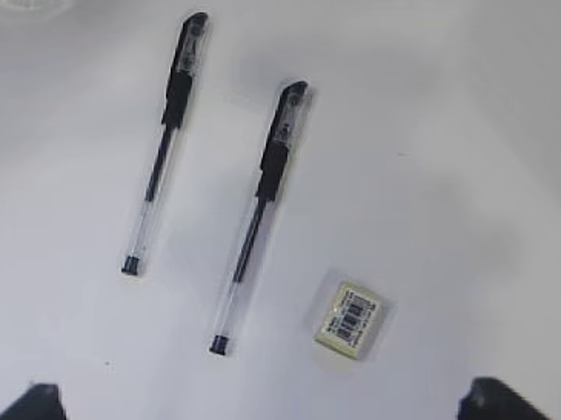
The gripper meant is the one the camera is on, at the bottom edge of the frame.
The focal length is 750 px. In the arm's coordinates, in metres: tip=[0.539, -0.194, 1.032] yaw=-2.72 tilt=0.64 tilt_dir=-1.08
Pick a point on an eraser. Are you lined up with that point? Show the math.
Eraser: pixel (351, 319)
Spot straight below the gripper: (278, 404)
Offset right in the image ≈ 0.035 m
Offset up in the image ≈ 0.040 m
Image right, in the arm's axes = (cos(yaw), sin(yaw)) = (cos(-2.72), sin(-2.72)) = (-0.912, -0.409)
Image up, in the arm's axes = (-sin(yaw), cos(yaw)) = (0.409, -0.912)
Move = offset right * image right + offset up * image up = 0.035 * (-0.912, -0.409) + 0.040 * (0.409, -0.912) = (-0.016, -0.051) m
Target = tip + move = (0.539, -0.194) + (-0.016, -0.051) = (0.523, -0.245) m
Distance to move = sqrt((-0.016)^2 + (-0.051)^2) = 0.053 m
Lined up (within 0.02 m)? 0.053 >= 0.02, so no
